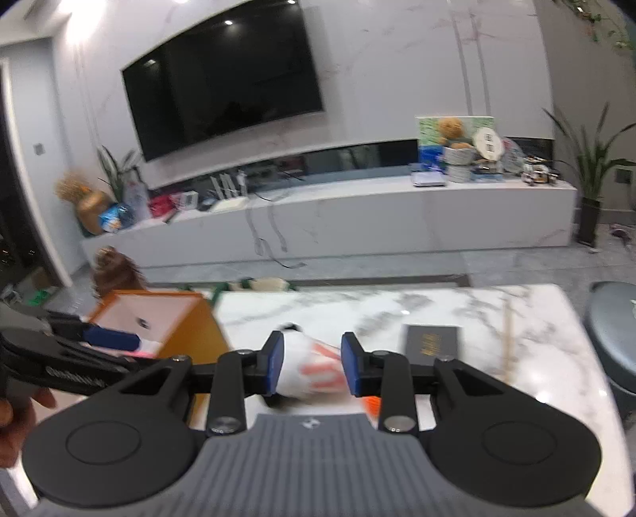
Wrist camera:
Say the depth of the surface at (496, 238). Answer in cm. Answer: about 120.0 cm
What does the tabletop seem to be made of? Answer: It looks like polished marble or a marble-look stone.
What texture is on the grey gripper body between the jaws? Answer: Parallel raised ridges
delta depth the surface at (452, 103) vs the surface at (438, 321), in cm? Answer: about 75.3 cm
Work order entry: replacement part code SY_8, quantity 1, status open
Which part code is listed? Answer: SY_8
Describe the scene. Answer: A two-jawed gripper with blue tips points across a table holding an open box, a dark booklet and a few other items. Behind it, a long white ledge with plants and assorted objects runs beneath a wall-mounted television. Part of a hand shows at the left edge.
